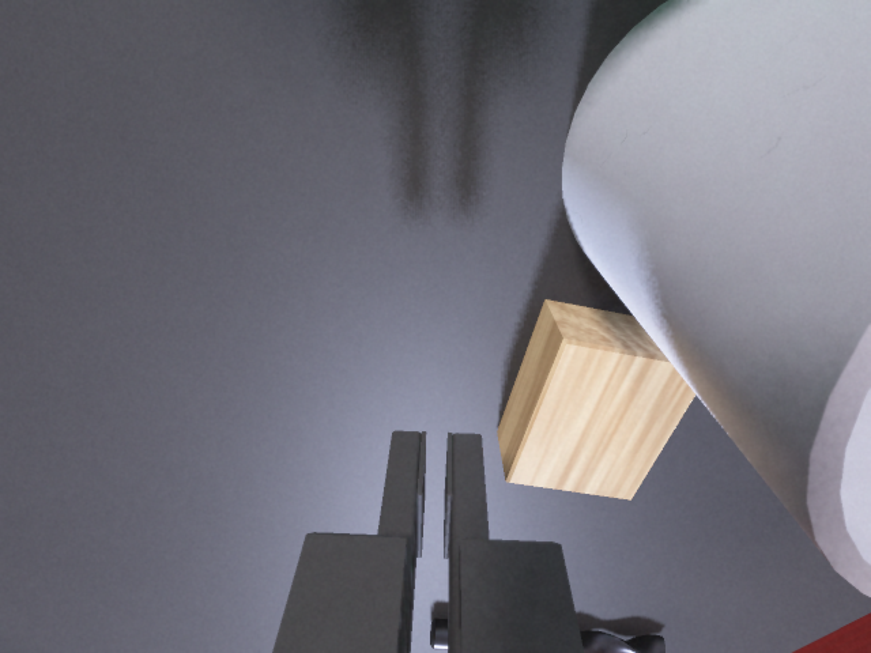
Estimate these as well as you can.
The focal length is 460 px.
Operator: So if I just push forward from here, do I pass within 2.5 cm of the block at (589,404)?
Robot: No.
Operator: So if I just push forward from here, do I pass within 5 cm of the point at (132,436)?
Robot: No.
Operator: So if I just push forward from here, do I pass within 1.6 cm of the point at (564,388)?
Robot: No.
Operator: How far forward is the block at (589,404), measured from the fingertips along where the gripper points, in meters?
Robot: Approximately 0.022 m.
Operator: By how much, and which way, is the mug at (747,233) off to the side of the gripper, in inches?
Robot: Probably 1.3 in right.
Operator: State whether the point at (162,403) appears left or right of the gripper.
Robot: It's left for the point at (162,403).
